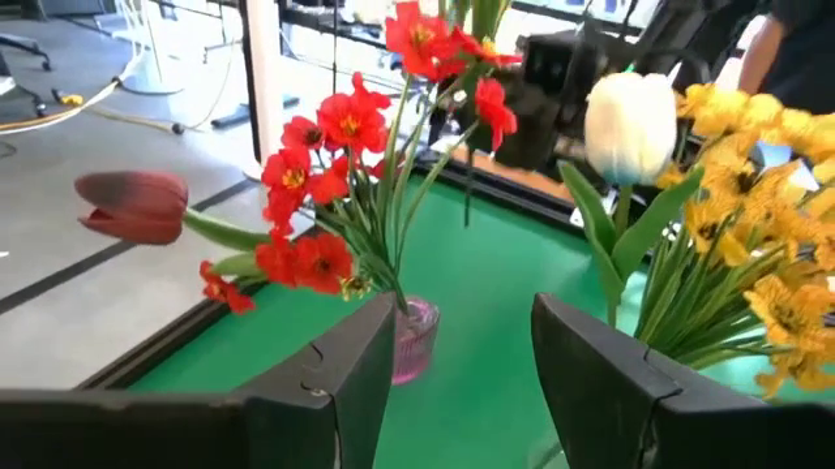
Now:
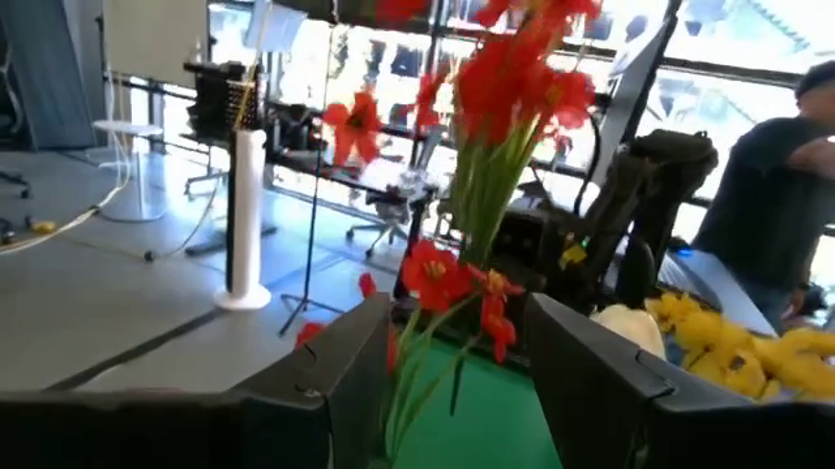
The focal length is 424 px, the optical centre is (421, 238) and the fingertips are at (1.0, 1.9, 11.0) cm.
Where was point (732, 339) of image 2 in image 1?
[757, 119]
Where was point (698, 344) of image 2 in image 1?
[717, 131]
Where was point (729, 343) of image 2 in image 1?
[753, 123]
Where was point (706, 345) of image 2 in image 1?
[726, 128]
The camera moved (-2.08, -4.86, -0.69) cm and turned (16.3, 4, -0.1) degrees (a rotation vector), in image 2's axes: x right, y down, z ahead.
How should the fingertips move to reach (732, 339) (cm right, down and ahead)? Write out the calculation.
Same point in image 1: (757, 119)
Lens distortion: small
With the camera's turn undone = (757, 119) rotated by (-16.3, -4, 0.1) degrees = (701, 246)
Parallax in y = 246 − 339 = -93 px
Pixels from centre = 246 − 238 = 8 px
Depth = (focal length × move down − pixels from centre × move ahead) / parallax = (424 × (-4.86) − 8 × (-0.69)) / (-93) = (-2060.64 − (-5.52)) / (-93) = -2055.12 / (-93) = 22.1 cm
Right of the camera ≈ 16.4 cm
Down from the camera ≈ 5.3 cm
From the fingertips = (right, down, depth) − fingertips = (16.4, 5.3, 22.1) − (1.0, 1.9, 11.0) = (15.4, 3.4, 11.1) cm
Would the fingertips close on that exact spot? no
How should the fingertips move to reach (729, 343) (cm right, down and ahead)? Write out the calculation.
Same point in image 1: (753, 123)
Lens distortion: small
With the camera's turn undone = (753, 123) rotated by (-16.3, -4, 0.1) degrees = (698, 249)
Parallax in y = 249 − 343 = -94 px
Pixels from centre = 249 − 238 = 11 px
Depth = (focal length × move down − pixels from centre × move ahead) / parallax = (424 × (-4.86) − 11 × (-0.69)) / (-94) = (-2060.64 − (-7.59)) / (-94) = -2053.05 / (-94) = 21.8 cm
Right of the camera ≈ 16.1 cm
Down from the camera ≈ 5.5 cm
From the fingertips = (right, down, depth) − fingertips = (16.1, 5.5, 21.8) − (1.0, 1.9, 11.0) = (15.1, 3.6, 10.8) cm
Would the fingertips close on that exact spot? no
